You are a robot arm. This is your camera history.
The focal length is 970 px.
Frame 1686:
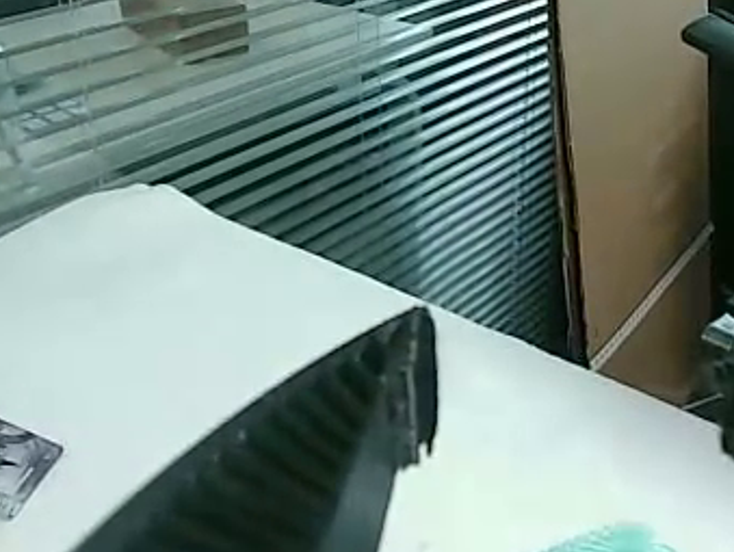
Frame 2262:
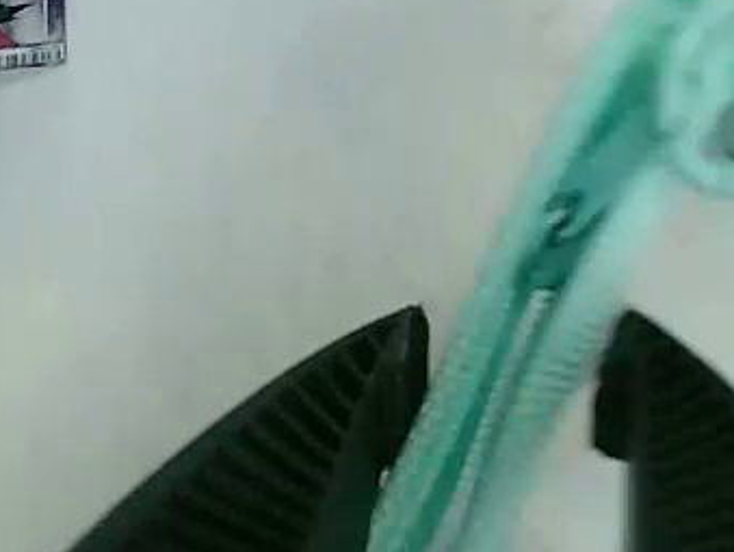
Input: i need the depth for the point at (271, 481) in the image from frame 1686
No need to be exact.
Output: ~104 millimeters
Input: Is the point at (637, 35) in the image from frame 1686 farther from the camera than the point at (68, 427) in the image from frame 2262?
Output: yes
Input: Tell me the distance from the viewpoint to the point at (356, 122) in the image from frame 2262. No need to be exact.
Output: ~366 millimeters
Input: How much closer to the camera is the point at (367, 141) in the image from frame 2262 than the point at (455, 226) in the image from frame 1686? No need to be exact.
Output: 759 millimeters
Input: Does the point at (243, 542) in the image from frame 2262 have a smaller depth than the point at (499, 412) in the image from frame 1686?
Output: yes
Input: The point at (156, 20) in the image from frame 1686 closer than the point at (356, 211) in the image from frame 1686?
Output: yes
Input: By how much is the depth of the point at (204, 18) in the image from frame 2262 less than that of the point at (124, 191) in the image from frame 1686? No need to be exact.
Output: 404 millimeters
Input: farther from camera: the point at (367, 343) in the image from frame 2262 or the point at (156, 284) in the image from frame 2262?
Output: the point at (156, 284) in the image from frame 2262
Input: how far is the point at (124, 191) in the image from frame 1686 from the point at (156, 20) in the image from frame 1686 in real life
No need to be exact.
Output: ~138 millimeters
